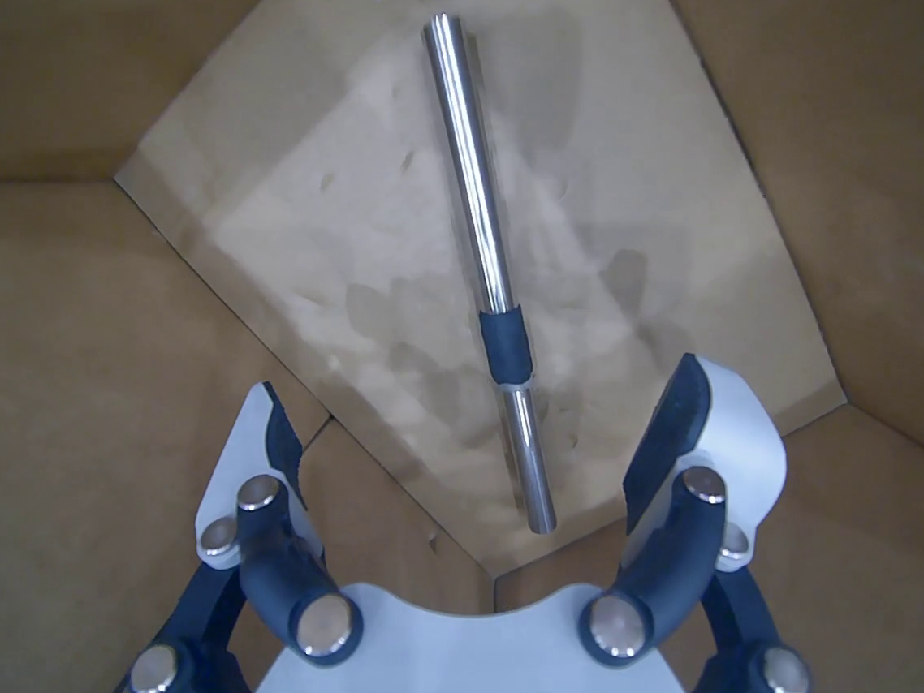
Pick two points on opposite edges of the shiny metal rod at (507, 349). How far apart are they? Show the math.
True size ≈ 22.6 cm
Edges: (443, 13), (543, 533)
Size in pixels = √((543 − 443)² + (533 − 13)²) = 530 px
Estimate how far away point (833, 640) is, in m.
0.122
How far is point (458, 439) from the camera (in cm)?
20.1
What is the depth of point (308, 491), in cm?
16.5
